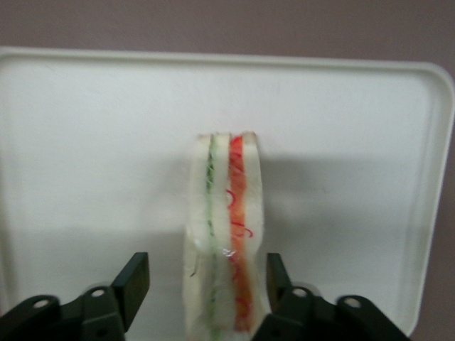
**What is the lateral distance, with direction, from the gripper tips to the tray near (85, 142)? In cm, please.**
That's 10.3 cm to the left.

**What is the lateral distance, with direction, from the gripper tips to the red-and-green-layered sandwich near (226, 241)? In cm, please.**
That's 1.0 cm to the right.

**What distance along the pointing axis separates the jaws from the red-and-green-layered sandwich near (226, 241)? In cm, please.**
Approximately 1.6 cm.

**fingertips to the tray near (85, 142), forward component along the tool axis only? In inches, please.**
I'd say 2.7 in.

